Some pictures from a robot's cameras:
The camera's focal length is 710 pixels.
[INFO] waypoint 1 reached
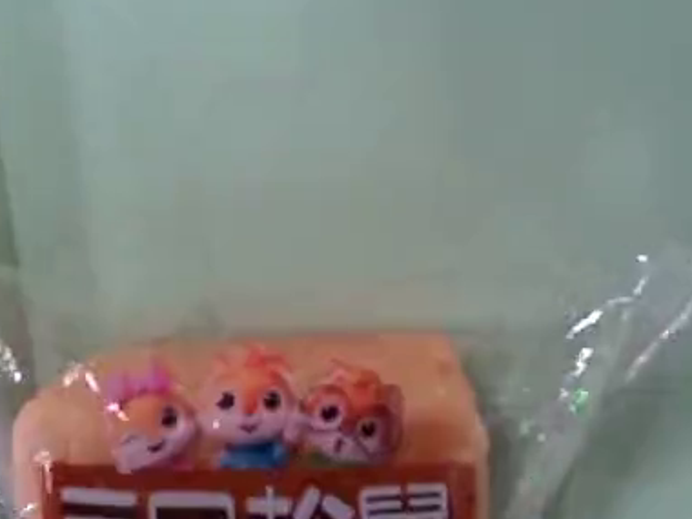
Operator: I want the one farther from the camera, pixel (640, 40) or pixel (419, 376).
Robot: pixel (640, 40)
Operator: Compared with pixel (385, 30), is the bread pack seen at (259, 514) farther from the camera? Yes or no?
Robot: no
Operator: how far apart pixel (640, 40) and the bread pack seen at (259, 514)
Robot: around 10.6 centimetres
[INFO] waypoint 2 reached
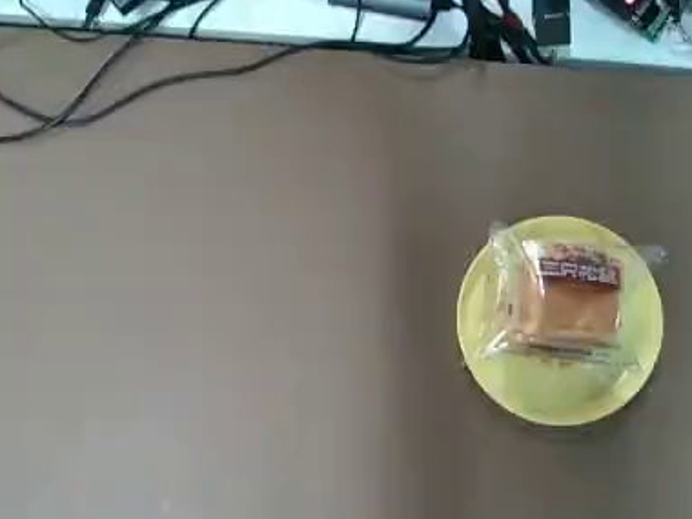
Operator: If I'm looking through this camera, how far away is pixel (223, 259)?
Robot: around 63.8 centimetres
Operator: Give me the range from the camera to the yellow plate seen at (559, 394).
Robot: around 63.2 centimetres
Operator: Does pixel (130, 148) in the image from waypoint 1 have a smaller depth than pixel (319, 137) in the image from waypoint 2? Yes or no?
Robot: yes
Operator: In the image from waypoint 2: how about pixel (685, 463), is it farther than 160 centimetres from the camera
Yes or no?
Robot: no
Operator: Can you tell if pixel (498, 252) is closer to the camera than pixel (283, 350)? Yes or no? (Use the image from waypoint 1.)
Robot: no
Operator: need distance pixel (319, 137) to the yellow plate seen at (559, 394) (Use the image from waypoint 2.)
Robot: around 31.9 centimetres
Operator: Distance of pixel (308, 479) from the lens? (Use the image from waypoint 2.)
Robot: around 61.1 centimetres
